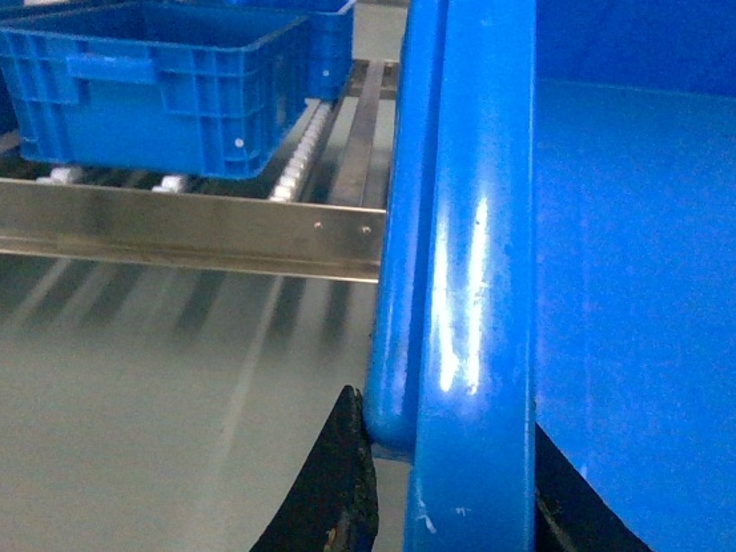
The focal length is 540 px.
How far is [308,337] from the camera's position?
3.213 feet

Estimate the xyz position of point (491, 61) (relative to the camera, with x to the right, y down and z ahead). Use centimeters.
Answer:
(2.1, -3.6, 8.9)

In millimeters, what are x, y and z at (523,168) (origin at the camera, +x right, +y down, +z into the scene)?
(24, -17, 83)

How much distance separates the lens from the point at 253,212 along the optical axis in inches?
23.88

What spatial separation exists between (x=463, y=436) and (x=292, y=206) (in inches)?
21.47

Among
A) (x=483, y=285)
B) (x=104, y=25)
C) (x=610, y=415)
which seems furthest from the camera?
(x=104, y=25)

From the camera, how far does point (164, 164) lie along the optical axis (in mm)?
691

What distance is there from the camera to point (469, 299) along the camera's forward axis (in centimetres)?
7.7

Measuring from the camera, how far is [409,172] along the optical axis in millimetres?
91

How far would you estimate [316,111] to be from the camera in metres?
1.027

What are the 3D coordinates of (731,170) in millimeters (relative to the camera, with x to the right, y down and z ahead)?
(185, -54, 269)

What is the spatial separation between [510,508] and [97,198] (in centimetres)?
63.8

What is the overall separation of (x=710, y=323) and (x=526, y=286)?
213 mm

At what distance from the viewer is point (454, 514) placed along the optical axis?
64 millimetres

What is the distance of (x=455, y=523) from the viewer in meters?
0.063

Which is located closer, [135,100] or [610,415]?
[610,415]

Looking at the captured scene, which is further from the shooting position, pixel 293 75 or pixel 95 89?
pixel 293 75

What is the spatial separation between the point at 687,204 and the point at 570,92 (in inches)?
3.20

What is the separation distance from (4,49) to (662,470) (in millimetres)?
753

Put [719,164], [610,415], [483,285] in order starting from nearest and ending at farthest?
[483,285]
[610,415]
[719,164]

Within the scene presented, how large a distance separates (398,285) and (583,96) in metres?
0.240

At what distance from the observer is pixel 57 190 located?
1.975 ft

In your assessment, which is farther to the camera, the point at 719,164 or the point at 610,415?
the point at 719,164
